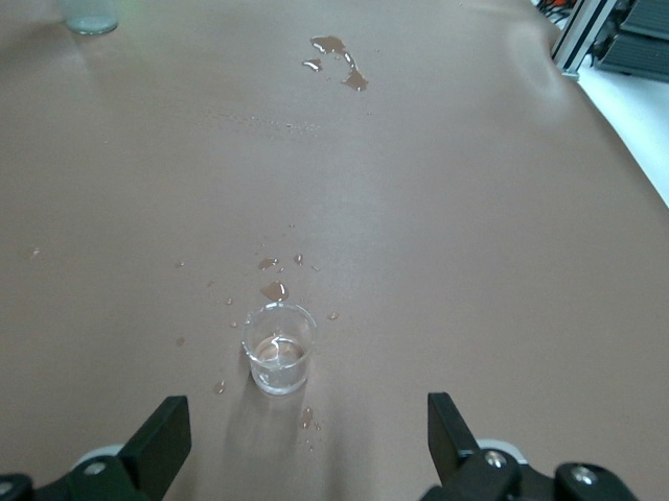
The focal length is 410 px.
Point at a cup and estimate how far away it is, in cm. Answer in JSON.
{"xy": [279, 333], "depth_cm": 34.0}
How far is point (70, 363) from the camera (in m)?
0.307
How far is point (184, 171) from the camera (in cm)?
44.7
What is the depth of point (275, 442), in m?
0.290
